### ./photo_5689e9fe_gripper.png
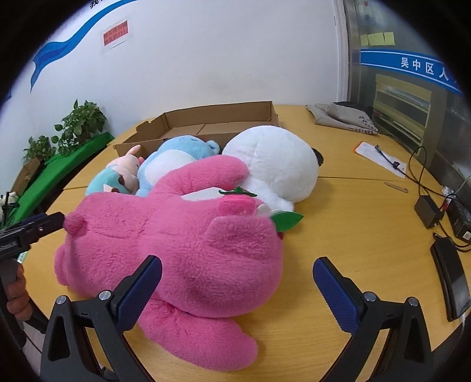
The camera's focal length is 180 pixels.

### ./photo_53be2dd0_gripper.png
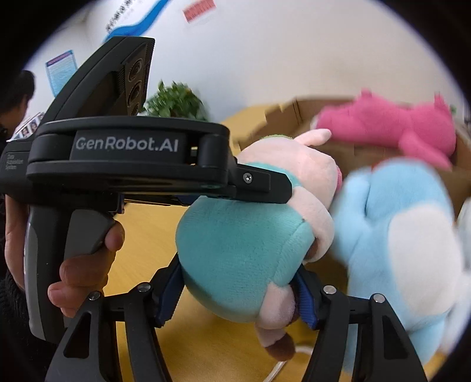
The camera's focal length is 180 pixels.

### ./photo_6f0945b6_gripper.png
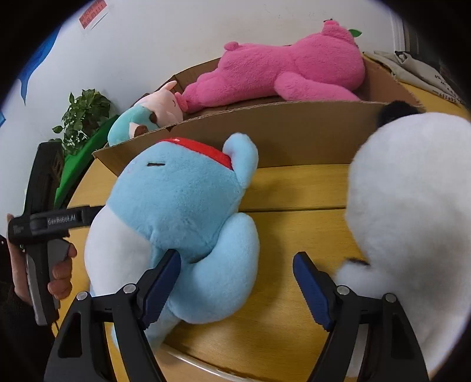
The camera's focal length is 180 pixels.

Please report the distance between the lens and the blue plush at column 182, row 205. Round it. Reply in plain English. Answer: Its depth is about 0.11 m.
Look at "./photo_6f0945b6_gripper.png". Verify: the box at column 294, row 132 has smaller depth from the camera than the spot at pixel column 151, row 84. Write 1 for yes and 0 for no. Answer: 1
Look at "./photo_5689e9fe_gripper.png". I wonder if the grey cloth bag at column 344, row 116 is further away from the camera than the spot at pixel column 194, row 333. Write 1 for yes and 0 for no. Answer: 1
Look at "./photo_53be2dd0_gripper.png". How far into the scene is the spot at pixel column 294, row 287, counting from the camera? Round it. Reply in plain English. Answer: Maybe 0.09 m.
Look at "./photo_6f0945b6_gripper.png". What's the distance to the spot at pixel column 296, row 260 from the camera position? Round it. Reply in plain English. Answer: Depth: 0.11 m.
